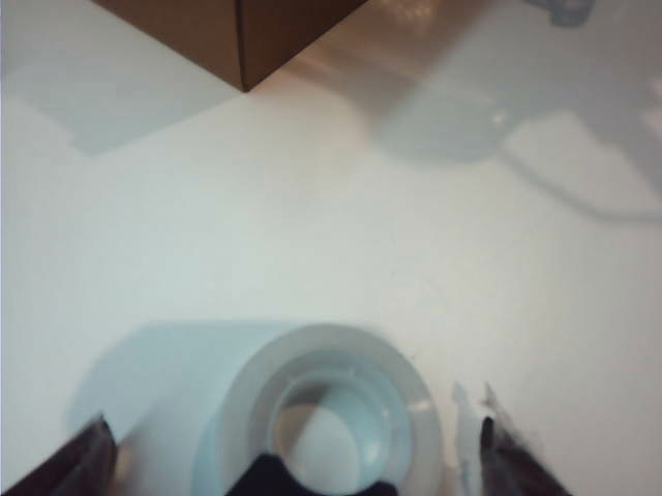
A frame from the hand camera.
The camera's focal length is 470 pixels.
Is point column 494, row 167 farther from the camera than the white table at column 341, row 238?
Yes.
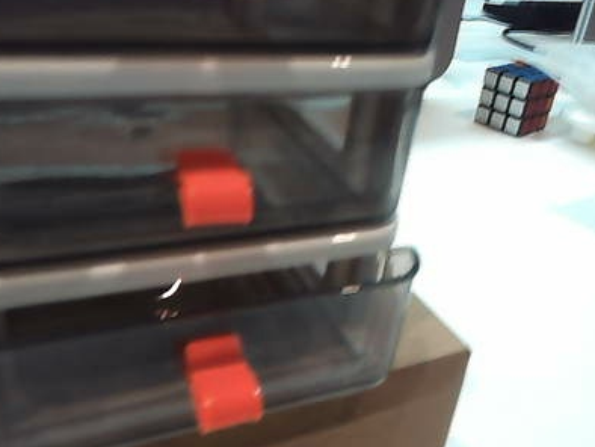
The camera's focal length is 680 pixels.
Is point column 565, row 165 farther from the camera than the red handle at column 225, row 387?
Yes.
